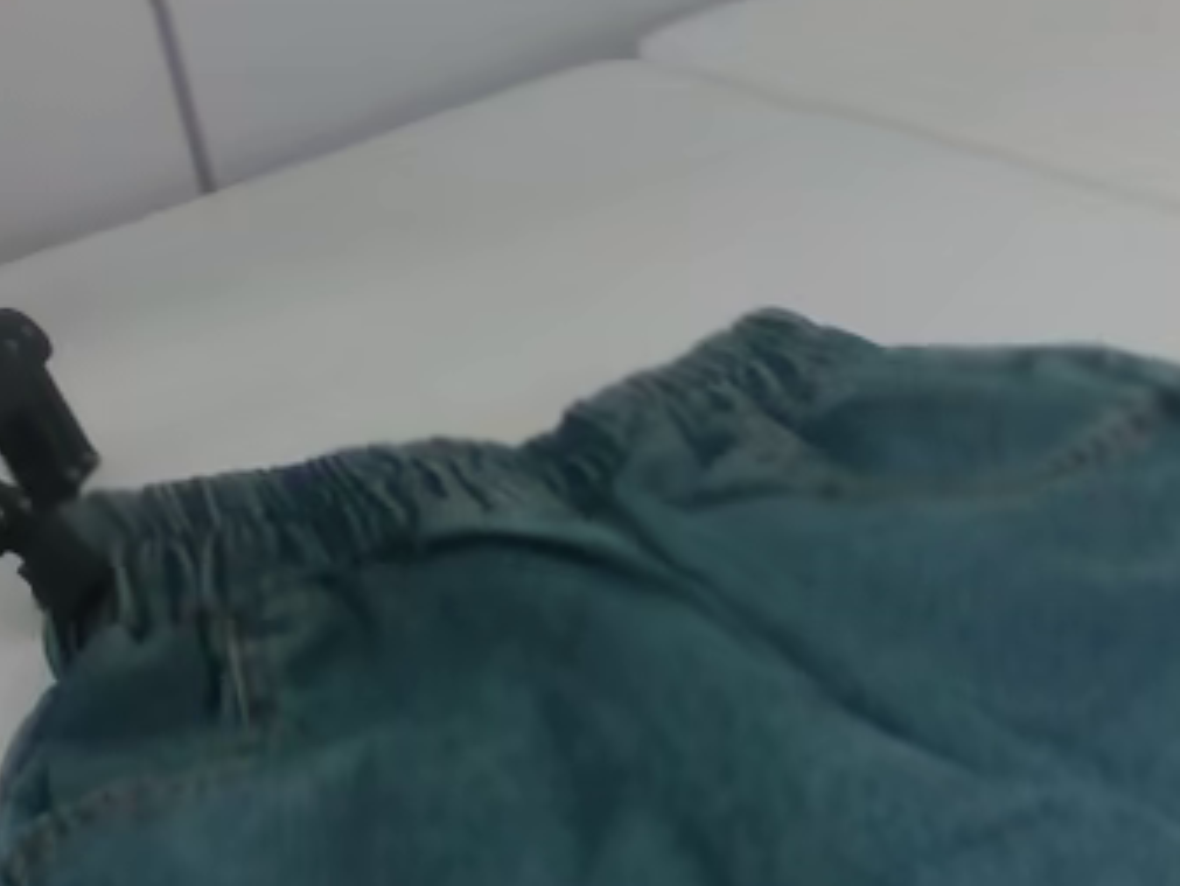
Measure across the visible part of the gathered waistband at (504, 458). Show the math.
True size ~ 21.1 cm
Edges: (117, 567), (862, 359)
Size in the image = sqrt((862 - 117)**2 + (567 - 359)**2) = 773 px
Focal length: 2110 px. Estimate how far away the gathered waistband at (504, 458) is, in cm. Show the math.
Depth = focal length * true size / size in the image = 2110 * 21.1 / 773 = 57.6 cm
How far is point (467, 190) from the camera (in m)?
0.825
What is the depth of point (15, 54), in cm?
84.4
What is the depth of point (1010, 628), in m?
0.470
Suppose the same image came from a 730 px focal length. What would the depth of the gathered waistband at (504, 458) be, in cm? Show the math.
Depth = focal length * true size / size in the image = 730 * 21.1 / 773 = 19.9 cm
